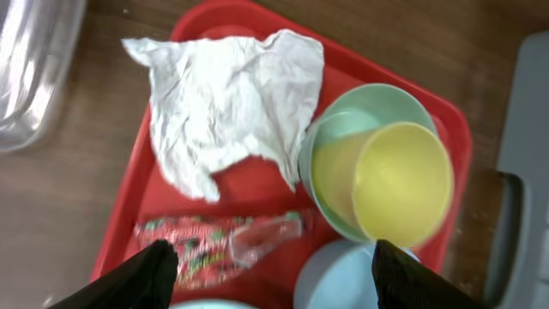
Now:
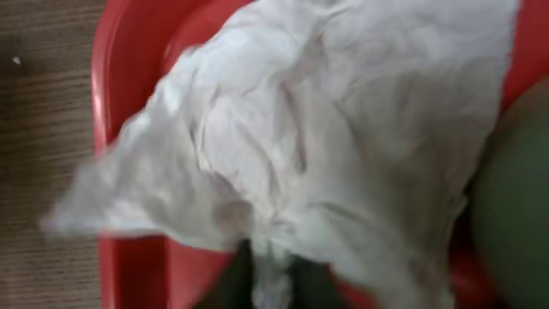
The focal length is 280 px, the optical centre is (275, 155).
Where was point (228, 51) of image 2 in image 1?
[227, 48]
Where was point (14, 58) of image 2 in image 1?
[125, 9]
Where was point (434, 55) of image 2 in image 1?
[304, 80]
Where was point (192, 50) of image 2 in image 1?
[211, 41]
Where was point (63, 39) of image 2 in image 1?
[152, 11]
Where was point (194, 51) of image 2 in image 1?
[212, 41]
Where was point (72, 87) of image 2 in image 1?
[148, 33]
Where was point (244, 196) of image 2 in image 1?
[215, 107]
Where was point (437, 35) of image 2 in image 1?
[307, 73]
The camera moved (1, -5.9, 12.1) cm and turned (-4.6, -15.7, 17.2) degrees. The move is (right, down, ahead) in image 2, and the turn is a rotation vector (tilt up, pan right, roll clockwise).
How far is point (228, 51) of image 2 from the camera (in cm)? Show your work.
Match in image 1: (227, 48)
Lens distortion: small
With the camera's turn undone = (227, 48) rotated by (4.6, 15.7, -17.2) degrees = (270, 33)
Disparity in x = 270 - 228 = 42 px
Pixels from centre = 270 - 275 = -5 px
Depth = (focal length × move right - pixels from centre × move ahead) / disparity = (280 × 1 - (-5) × 12.1) / 42 = (280 - (-60.5)) / 42 = 340.5 / 42 = 8.1 cm
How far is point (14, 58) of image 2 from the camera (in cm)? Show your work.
Match in image 1: (125, 9)
Lens distortion: small
With the camera's turn undone = (125, 9) rotated by (4.6, 15.7, -17.2) degrees = (173, 36)
Disparity in x = 173 - 14 = 159 px
Pixels from centre = 173 - 275 = -102 px
Depth = (focal length × move right - pixels from centre × move ahead) / disparity = (280 × 1 - (-102) × 12.1) / 159 = (280 - (-1234.2)) / 159 = 1514.2 / 159 = 9.5 cm
